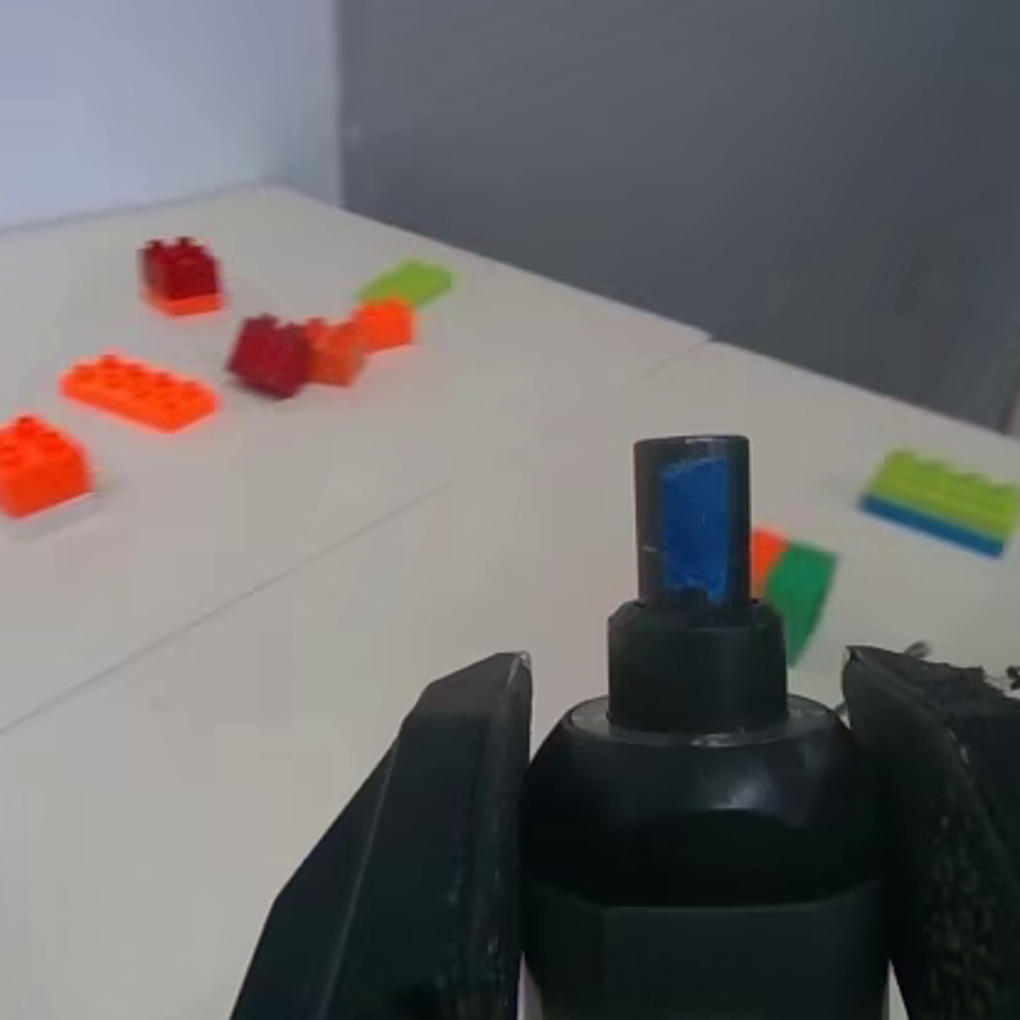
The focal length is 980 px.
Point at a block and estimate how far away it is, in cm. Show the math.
Pixel: (161, 400)
Opposite edges: (70, 370), (208, 416)
Size in the image = √((208 - 70)² + (416 - 370)²) = 145 px
True size ≈ 6.6 cm
Distance from the camera = focal length × true size / size in the image = 980 × 6.6 / 145 = 44.6 cm
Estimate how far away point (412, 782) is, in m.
0.072
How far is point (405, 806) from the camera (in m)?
0.070
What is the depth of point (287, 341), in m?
0.451
